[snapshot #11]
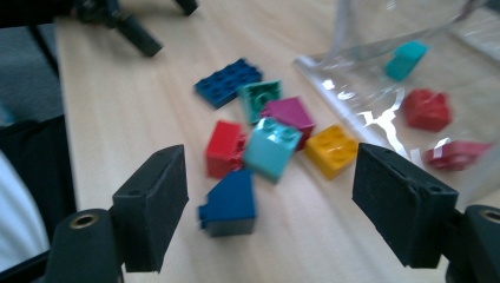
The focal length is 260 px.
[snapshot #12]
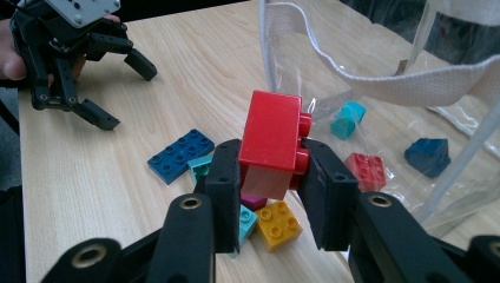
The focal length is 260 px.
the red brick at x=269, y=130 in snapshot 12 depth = 0.10 meters.
